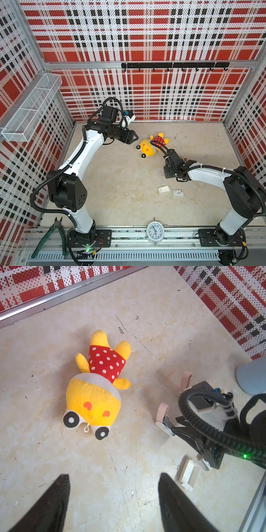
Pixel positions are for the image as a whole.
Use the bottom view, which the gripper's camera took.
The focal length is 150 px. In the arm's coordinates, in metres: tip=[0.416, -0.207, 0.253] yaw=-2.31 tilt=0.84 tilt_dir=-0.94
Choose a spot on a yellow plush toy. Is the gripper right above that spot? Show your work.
Yellow plush toy: at (93, 404)
Spot straight below the gripper: (86, 465)
Gap right in the image ≈ 0.001 m
Gap up in the image ≈ 0.100 m
Image right, in the arm's axes = (cos(yaw), sin(yaw)) = (cos(-2.31), sin(-2.31)) = (-0.674, -0.739)
Image up, in the arm's axes = (-sin(yaw), cos(yaw)) = (0.739, -0.674)
Move = gap right × image right + gap up × image up = 0.001 × (-0.674, -0.739) + 0.100 × (0.739, -0.674) = (0.073, -0.068) m
Target = tip + move = (0.416, -0.207) + (0.073, -0.068) = (0.489, -0.275) m
Length of the move = √(0.073² + (-0.068)²) = 0.100 m
Lined up (within 0.02 m)? 0.100 ≥ 0.02, so no
